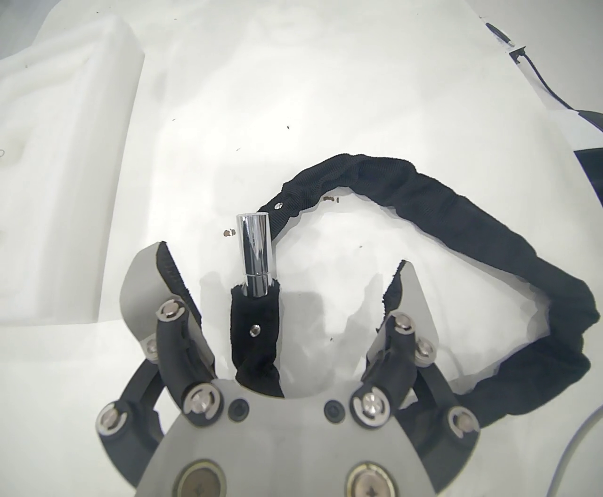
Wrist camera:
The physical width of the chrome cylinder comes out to 0.017 meters.
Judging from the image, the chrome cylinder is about 0.048 meters long.
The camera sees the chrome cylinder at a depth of 0.129 meters.
